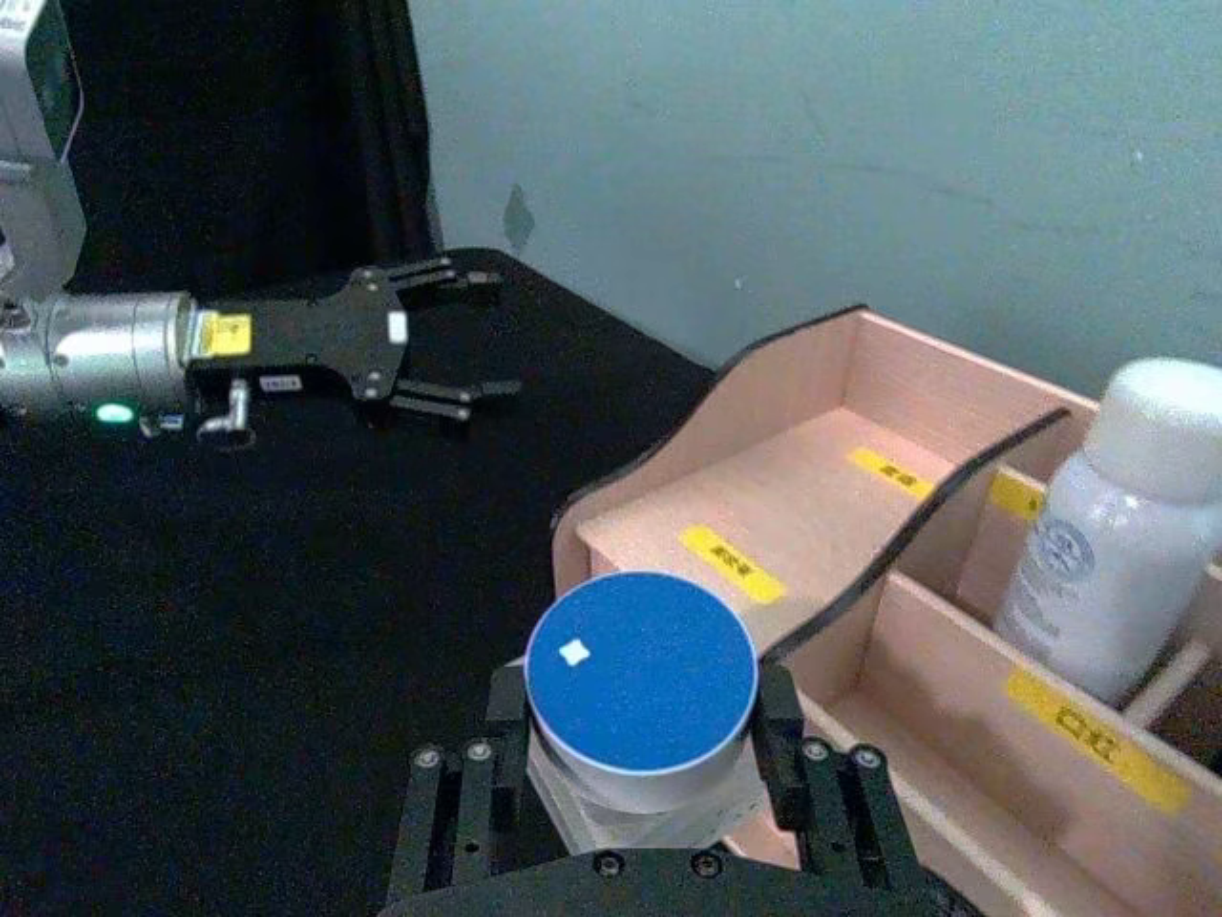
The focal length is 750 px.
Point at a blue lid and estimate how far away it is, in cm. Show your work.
Pixel: (642, 673)
Opposite edges: (526, 672), (757, 672)
Size in pixels = 757 - 526 = 231 px
Real size ≈ 4.6 cm
Distance from the camera = focal length * real size / size in pixels = 750 * 4.6 / 231 = 14.9 cm
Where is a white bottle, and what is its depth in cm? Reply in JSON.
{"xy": [1127, 535], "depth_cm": 20.1}
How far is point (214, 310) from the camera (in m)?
0.356
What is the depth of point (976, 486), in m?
0.276
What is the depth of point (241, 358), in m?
0.341
